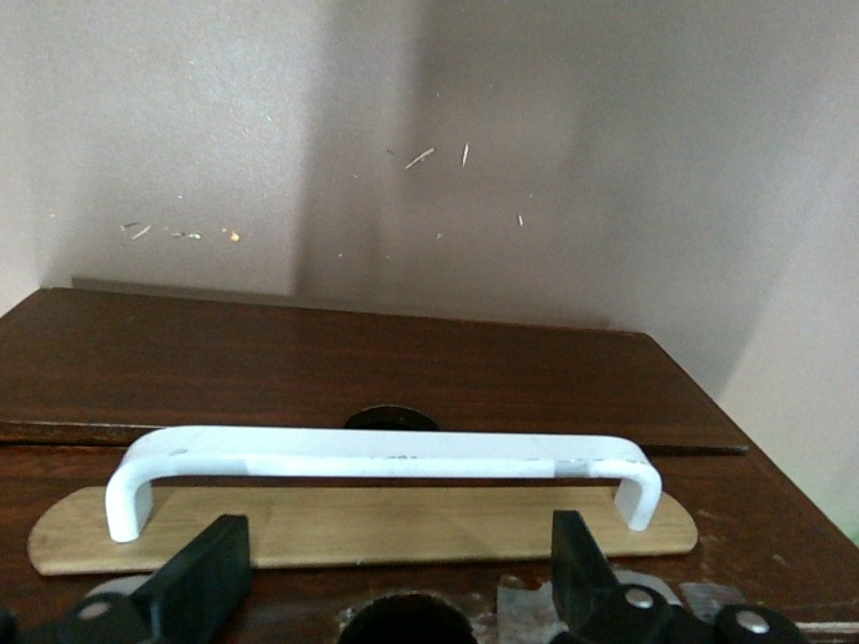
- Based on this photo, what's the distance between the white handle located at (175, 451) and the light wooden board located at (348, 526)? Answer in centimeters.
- 5.5 cm
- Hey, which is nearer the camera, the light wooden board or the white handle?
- the white handle
